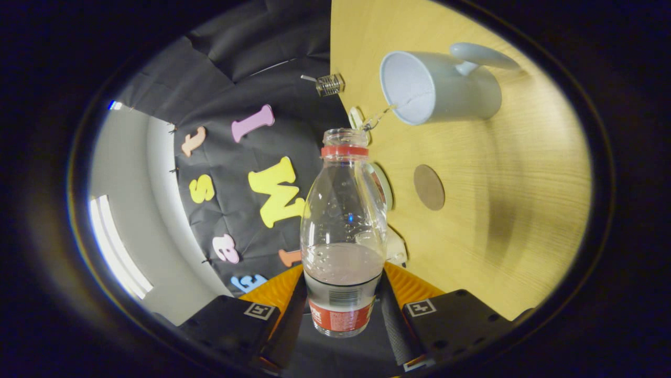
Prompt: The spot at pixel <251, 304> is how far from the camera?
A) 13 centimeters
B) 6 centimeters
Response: B

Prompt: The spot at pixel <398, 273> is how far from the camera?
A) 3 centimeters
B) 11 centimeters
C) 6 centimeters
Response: B

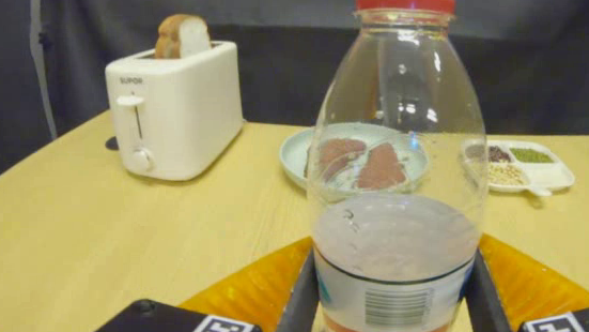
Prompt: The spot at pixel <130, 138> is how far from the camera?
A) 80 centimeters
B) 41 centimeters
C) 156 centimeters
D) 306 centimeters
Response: B

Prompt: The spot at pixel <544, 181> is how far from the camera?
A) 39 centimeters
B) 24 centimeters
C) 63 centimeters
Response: A

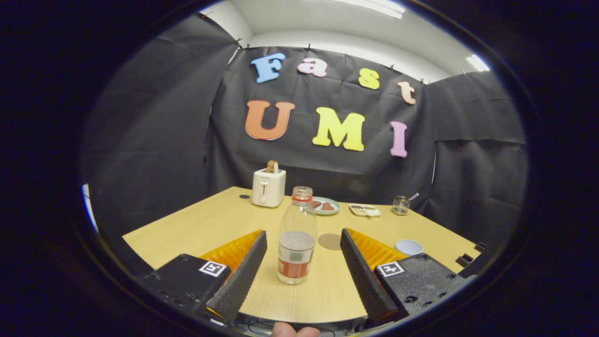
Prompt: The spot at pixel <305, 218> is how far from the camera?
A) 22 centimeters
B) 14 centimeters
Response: A

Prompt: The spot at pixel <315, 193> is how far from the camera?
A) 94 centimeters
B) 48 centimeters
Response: A

